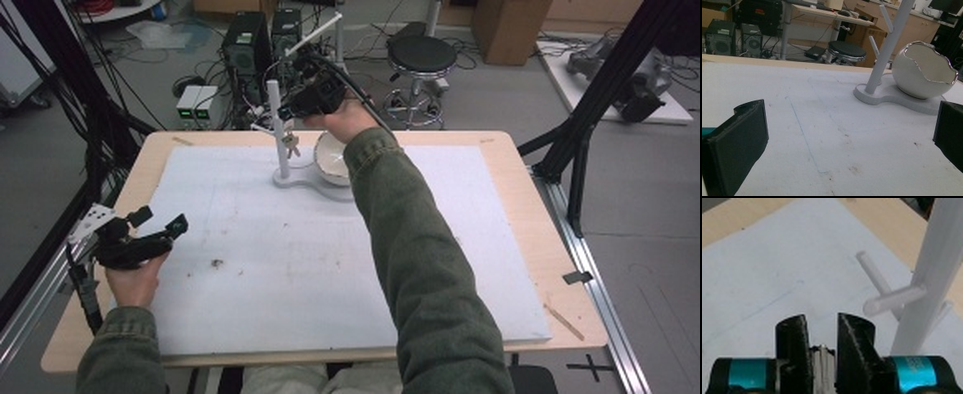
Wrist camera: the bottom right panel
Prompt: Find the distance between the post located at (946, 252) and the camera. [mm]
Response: 162 mm.

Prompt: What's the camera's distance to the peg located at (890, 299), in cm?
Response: 16.1 cm.

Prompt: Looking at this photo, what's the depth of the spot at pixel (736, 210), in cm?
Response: 53.9 cm.

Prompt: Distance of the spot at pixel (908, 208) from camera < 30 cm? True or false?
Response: False.

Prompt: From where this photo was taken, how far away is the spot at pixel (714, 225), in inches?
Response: 20.5 in.

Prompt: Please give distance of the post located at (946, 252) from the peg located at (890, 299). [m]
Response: 0.031 m.

